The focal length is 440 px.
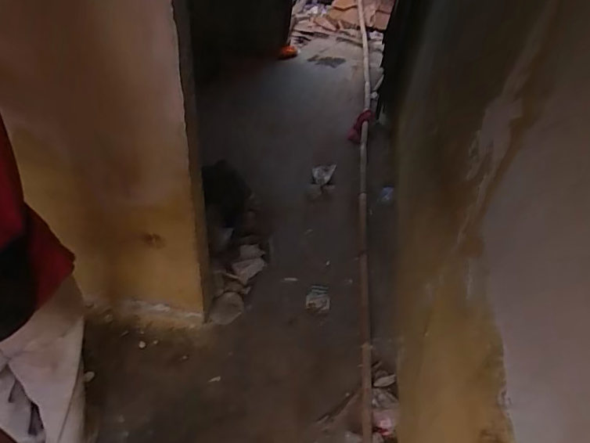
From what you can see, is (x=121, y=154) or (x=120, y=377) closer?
(x=121, y=154)

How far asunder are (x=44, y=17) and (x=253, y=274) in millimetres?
1180

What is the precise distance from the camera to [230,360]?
60.38 inches

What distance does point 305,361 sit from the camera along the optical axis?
1541 millimetres

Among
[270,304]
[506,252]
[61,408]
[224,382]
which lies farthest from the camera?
[270,304]

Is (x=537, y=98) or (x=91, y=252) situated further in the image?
(x=91, y=252)

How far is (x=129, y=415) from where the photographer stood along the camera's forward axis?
1.413 m

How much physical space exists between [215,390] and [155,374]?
21.5cm

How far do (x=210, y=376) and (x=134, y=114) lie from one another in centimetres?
94.0

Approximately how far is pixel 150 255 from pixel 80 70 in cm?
67.8

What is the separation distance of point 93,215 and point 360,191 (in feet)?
3.865

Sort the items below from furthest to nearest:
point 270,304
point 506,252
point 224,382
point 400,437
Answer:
point 270,304
point 224,382
point 400,437
point 506,252

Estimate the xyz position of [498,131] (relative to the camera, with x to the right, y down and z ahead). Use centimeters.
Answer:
(47.1, -20.8, 101.8)

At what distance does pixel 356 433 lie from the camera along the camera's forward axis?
1387mm

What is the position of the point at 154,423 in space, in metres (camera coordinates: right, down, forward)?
(-0.451, 0.647, 1.410)

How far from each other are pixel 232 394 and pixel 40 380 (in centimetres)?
67.3

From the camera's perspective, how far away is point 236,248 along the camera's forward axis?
1816 mm

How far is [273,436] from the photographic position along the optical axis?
1.398 m

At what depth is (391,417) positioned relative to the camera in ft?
4.602

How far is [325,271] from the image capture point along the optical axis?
5.963 feet

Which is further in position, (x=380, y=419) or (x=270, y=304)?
(x=270, y=304)

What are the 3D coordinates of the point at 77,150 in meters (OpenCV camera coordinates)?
(-0.524, -0.171, 1.060)

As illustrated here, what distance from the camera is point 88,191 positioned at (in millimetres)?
1183
